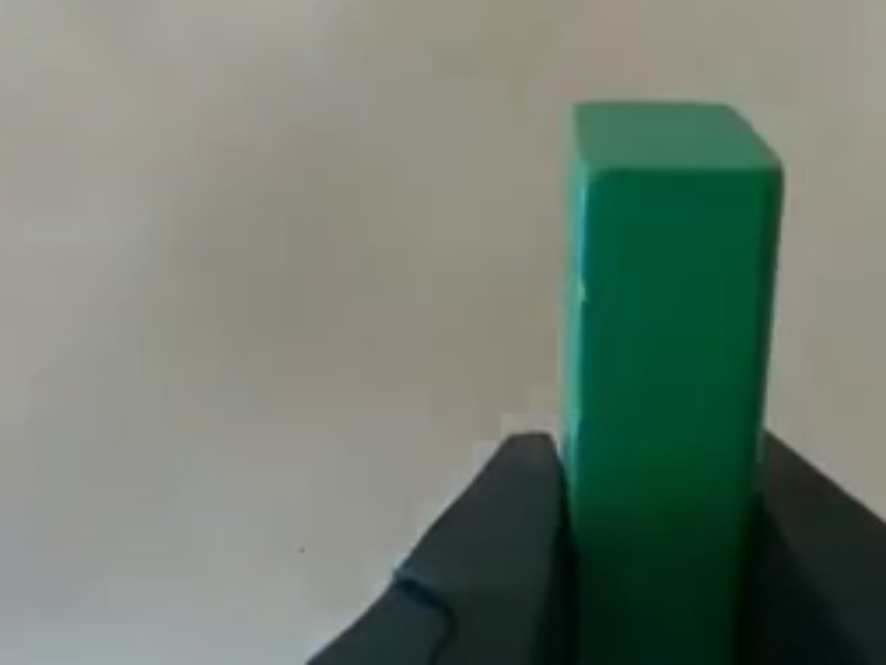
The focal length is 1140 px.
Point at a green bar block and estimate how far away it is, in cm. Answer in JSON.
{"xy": [674, 358], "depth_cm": 8.1}
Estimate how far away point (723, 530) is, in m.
0.085
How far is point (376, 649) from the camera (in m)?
0.065
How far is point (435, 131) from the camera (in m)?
0.190
